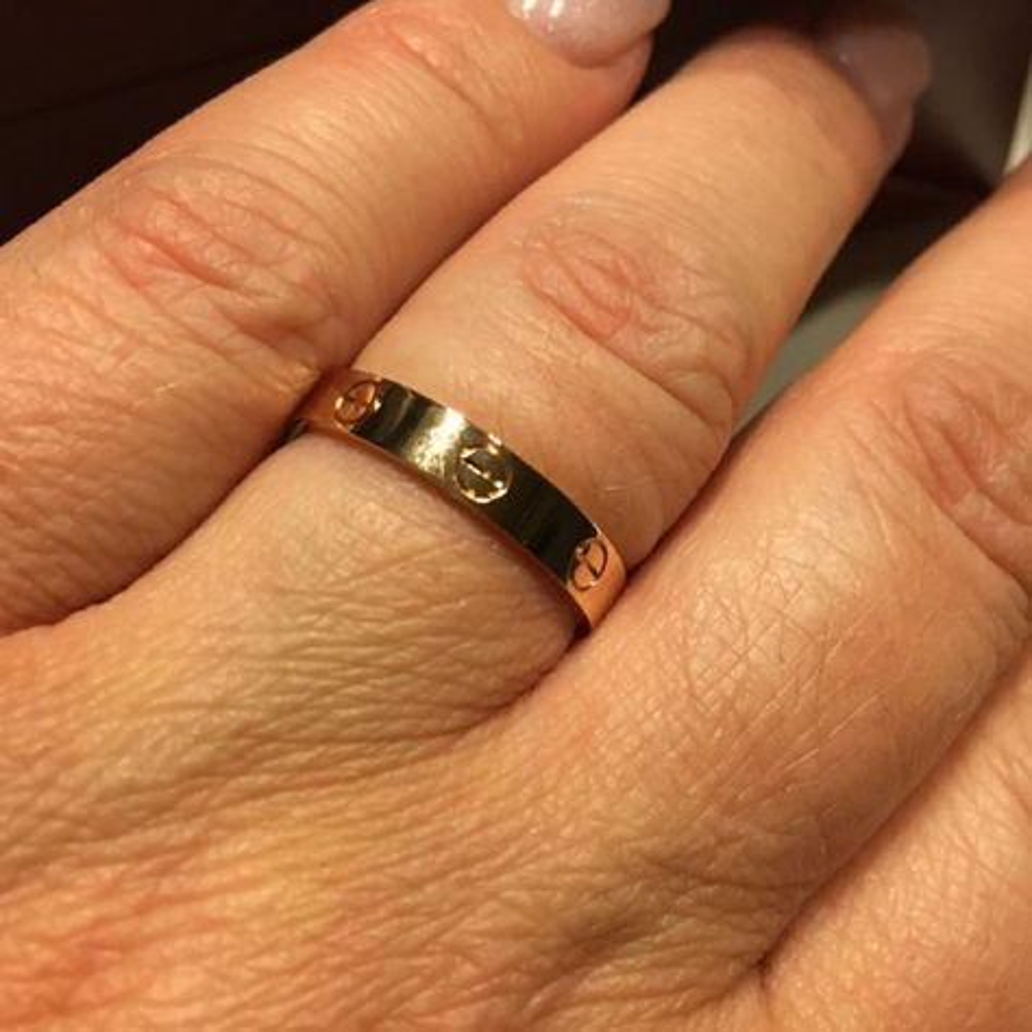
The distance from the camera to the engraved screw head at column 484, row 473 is 13 centimetres.
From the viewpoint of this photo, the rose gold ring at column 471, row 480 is 13 centimetres away.
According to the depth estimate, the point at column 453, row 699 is 13 centimetres from the camera.
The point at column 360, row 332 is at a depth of 13 centimetres.
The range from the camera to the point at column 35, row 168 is 15 centimetres.
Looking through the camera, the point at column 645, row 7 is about 14 centimetres away.
